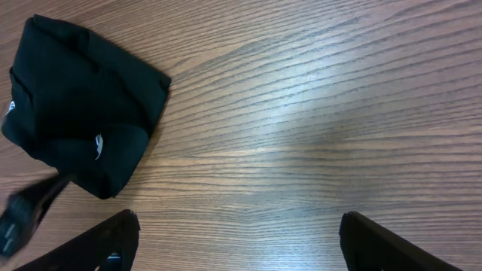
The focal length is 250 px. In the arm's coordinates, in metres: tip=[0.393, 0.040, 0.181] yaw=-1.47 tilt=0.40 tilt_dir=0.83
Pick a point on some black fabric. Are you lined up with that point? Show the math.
Black fabric: pixel (89, 92)
Going straight down, the gripper lands at: (285, 143)
Gap right in the image ≈ -0.255 m
Gap up in the image ≈ 0.058 m
Image right, in the arm's axes = (cos(yaw), sin(yaw)) = (cos(-1.47), sin(-1.47)) = (0.101, -0.995)
Image up, in the arm's axes = (-sin(yaw), cos(yaw)) = (0.995, 0.101)
Move = gap right × image right + gap up × image up = -0.255 × (0.101, -0.995) + 0.058 × (0.995, 0.101) = (0.032, 0.260) m
Goal = tip + move = (0.393, 0.040) + (0.032, 0.260) = (0.425, 0.300) m
Length of the move = √(0.032² + 0.260²) = 0.262 m
Lined up (within 0.02 m)? 0.262 ≥ 0.02, so no
